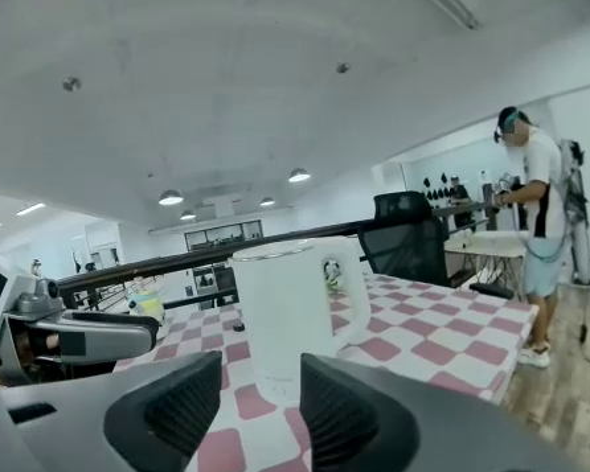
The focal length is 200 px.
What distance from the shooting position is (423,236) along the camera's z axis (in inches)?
40.83

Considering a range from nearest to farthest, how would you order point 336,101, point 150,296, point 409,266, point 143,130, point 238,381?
1. point 238,381
2. point 150,296
3. point 409,266
4. point 143,130
5. point 336,101

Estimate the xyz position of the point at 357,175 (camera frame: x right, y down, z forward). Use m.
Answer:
(1.574, -1.511, 4.966)

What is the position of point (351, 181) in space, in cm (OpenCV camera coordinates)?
(146.0, -139.9, 518.3)

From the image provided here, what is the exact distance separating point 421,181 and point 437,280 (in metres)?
4.76

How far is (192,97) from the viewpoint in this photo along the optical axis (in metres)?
2.57

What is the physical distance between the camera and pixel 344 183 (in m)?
5.39

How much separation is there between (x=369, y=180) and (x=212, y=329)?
4.86m

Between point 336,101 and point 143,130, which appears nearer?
point 143,130

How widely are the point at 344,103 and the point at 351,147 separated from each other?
3.165 ft

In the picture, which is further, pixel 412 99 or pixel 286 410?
pixel 412 99

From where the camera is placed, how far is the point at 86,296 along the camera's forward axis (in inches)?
86.67

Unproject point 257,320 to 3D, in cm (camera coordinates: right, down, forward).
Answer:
(-5.1, 12.0, 26.3)

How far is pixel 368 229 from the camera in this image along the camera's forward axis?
1065 millimetres

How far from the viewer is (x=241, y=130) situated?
3.89 metres

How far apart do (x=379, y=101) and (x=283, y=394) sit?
176.70 inches

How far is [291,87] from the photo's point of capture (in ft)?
10.21

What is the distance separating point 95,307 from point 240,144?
14.821 ft

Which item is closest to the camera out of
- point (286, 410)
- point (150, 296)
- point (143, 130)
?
point (286, 410)

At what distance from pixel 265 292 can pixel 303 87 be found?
12.980ft

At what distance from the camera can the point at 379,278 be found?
2.945ft

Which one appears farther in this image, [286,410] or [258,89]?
[258,89]

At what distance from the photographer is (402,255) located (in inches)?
40.07
